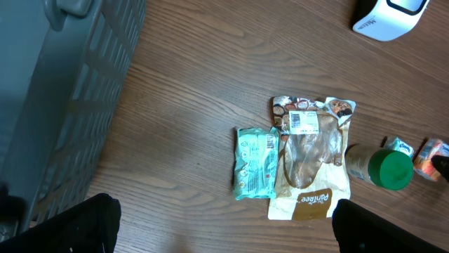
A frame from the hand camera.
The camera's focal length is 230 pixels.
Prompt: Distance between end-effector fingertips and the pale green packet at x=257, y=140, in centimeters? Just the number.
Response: 29.2

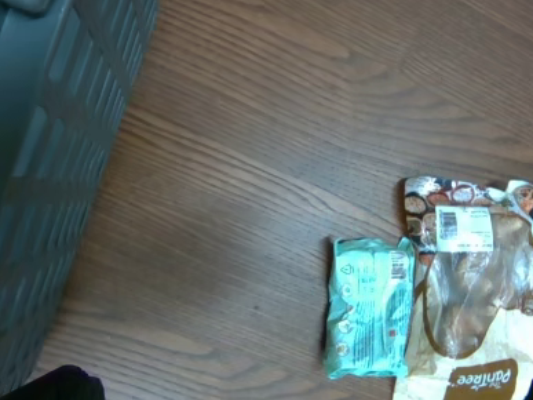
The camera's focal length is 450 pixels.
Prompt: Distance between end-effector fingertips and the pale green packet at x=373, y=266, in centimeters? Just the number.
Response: 29.3

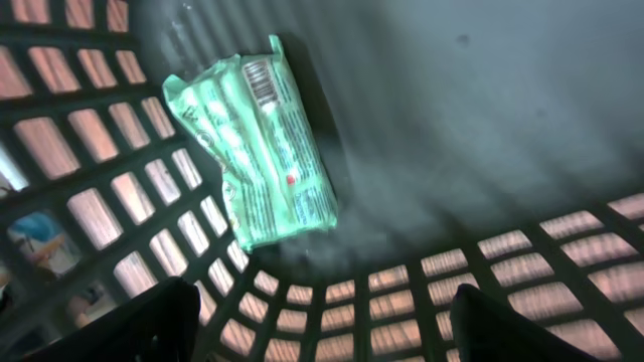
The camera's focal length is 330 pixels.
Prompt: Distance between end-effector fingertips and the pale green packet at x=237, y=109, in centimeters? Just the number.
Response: 13.0

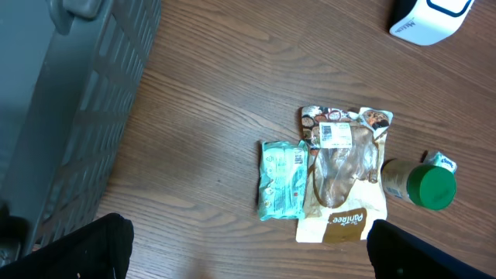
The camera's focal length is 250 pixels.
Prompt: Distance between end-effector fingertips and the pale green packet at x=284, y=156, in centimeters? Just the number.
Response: 29.2

